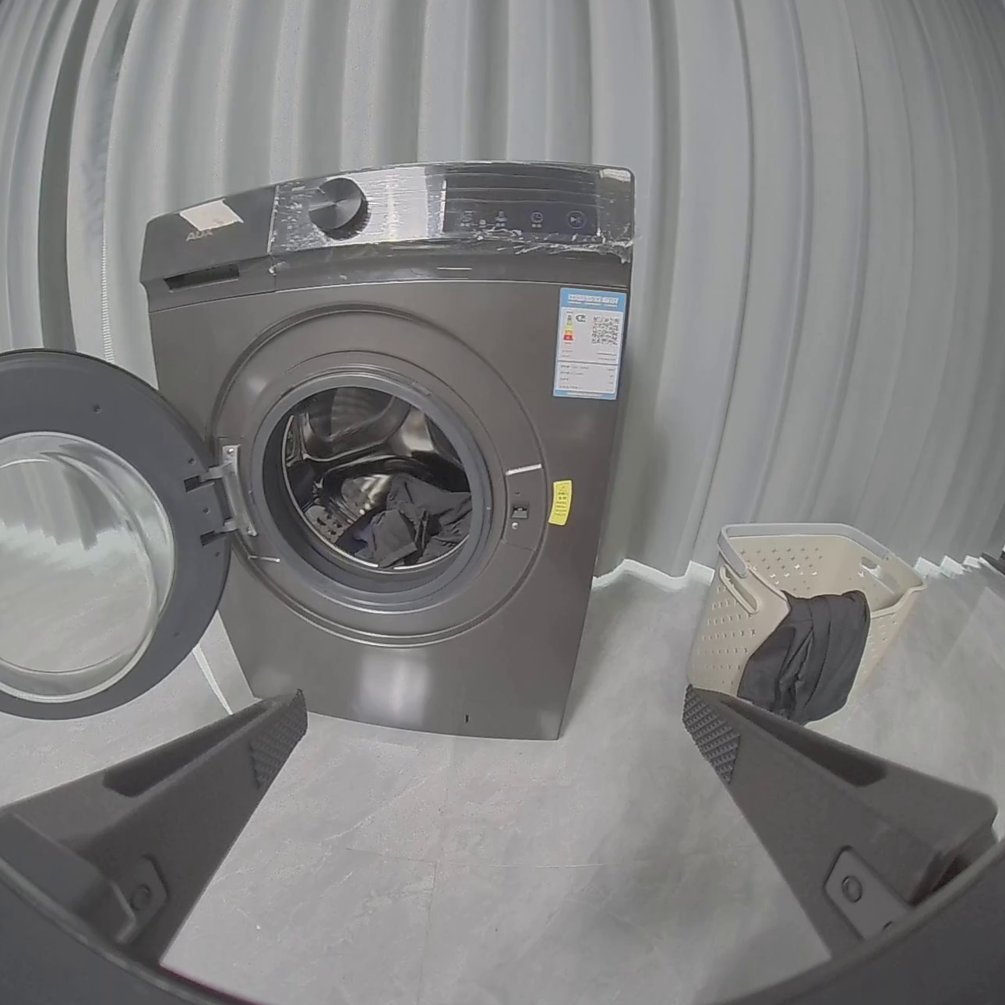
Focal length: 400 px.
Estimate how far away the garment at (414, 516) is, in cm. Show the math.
Real size ≈ 14.4 cm
Edge pixels: (400, 563), (425, 481)
Size in the image = √((425 − 400)² + (563 − 481)²) = 86 px
Distance from the camera = focal length × real size / size in the image = 400 × 14.4 / 86 = 67.0 cm
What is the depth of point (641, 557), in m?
1.176
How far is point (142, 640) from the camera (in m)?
0.397
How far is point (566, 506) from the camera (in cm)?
46.1
